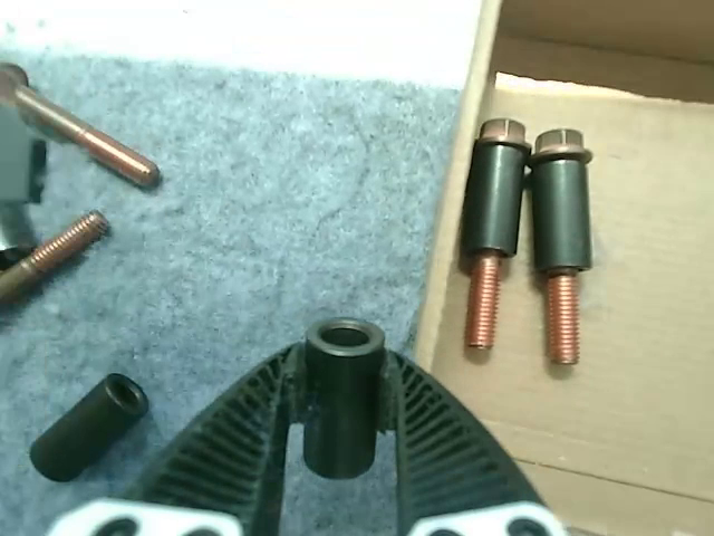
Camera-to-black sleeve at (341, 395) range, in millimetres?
~114mm
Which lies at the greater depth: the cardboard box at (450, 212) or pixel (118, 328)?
Pixel (118, 328)
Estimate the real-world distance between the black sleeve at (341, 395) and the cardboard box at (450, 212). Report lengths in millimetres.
~52mm
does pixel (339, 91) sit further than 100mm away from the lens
Yes
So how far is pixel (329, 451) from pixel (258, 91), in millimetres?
~136mm
